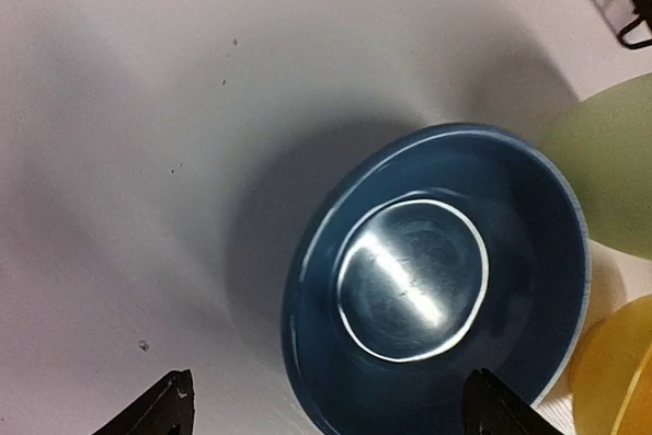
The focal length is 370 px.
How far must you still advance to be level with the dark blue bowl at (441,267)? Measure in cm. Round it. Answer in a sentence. Only counting the approach direction, the dark blue bowl at (441,267) is forward of the fingertip plane by 5 centimeters.
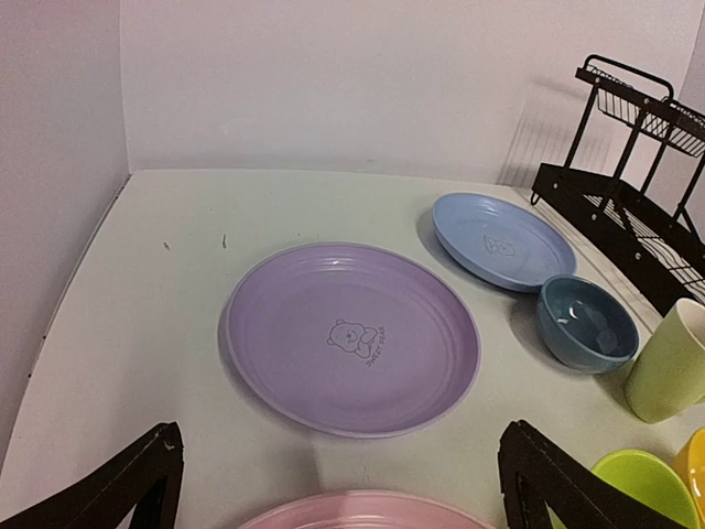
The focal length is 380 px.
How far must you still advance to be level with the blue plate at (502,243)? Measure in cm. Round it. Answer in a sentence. Only counting the approach direction, the blue plate at (502,243) is forward of the fingertip plane by 36 centimeters.
